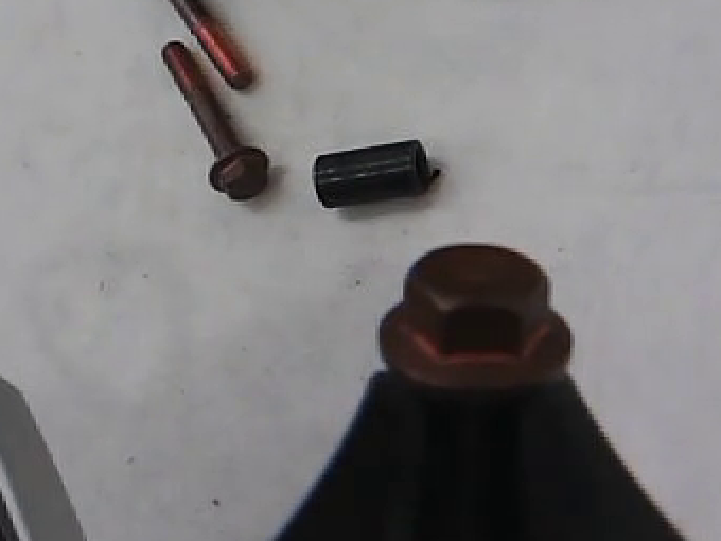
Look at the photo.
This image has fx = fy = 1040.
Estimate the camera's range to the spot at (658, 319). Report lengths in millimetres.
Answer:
299 mm
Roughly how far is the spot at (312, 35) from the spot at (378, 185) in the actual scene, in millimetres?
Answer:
73 mm
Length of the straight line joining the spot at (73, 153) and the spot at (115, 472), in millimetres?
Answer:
117 mm
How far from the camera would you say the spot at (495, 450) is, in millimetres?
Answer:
97 mm
